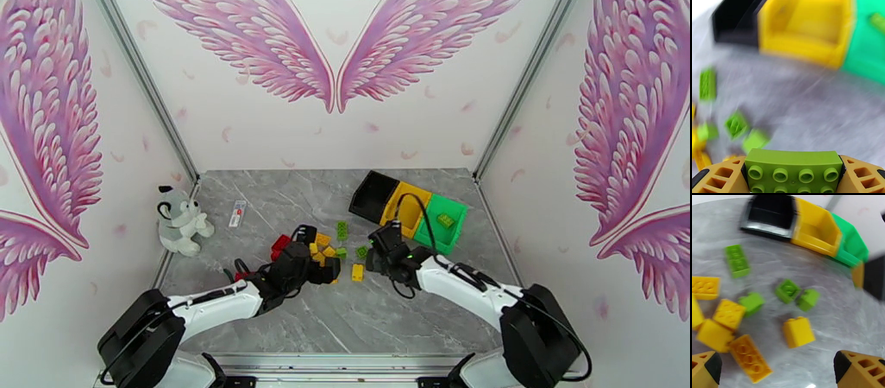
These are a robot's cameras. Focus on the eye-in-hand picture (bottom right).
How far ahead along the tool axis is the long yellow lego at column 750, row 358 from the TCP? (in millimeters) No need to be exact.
The long yellow lego at column 750, row 358: 46 mm.
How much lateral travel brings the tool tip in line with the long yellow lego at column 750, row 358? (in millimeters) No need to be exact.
Estimate: 40 mm left.
